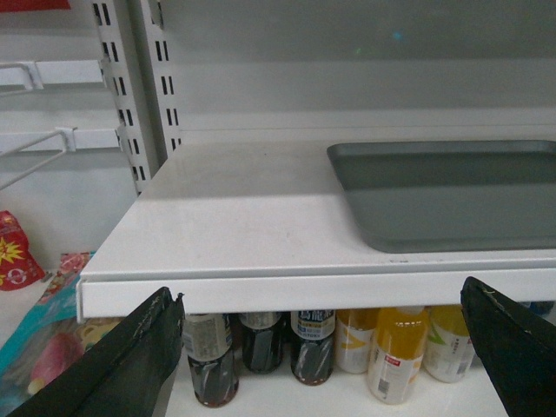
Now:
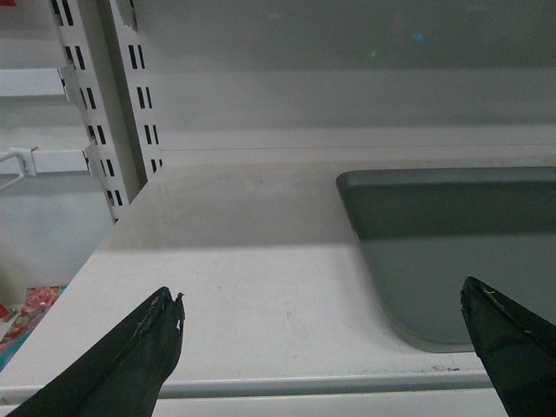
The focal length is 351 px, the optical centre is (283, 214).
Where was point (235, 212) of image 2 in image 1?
[245, 175]
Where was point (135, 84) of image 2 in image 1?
[159, 74]
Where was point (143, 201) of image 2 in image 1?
[168, 168]
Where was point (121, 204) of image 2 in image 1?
[144, 179]
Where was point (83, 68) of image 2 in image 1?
[117, 60]
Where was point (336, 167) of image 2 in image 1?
[328, 143]
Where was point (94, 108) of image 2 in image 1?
[124, 94]
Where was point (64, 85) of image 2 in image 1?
[103, 74]
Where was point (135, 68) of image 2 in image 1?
[160, 60]
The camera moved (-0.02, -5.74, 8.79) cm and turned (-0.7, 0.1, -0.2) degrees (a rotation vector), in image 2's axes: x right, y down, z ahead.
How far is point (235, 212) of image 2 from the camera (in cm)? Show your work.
Match in image 1: (245, 175)
Lens distortion: small
Corrected for the turn = (245, 175) rotated by (0.7, -0.1, 0.2) degrees = (244, 171)
Parallax in y = 171 − 212 = -41 px
Pixels from centre = 171 − 214 = -43 px
Depth = (focal length × move down − pixels from centre × move ahead) / parallax = (351 × (-5.74) − (-43) × 8.79) / (-41) = (-2014.74 − (-377.97)) / (-41) = -1636.77 / (-41) = 39.9 cm
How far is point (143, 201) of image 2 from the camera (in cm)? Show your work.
Match in image 1: (168, 168)
Lens distortion: small
Corrected for the turn = (168, 168) rotated by (0.7, -0.1, 0.2) degrees = (167, 163)
Parallax in y = 163 − 201 = -38 px
Pixels from centre = 163 − 214 = -51 px
Depth = (focal length × move down − pixels from centre × move ahead) / parallax = (351 × (-5.74) − (-51) × 8.79) / (-38) = (-2014.74 − (-448.29)) / (-38) = -1566.45 / (-38) = 41.2 cm
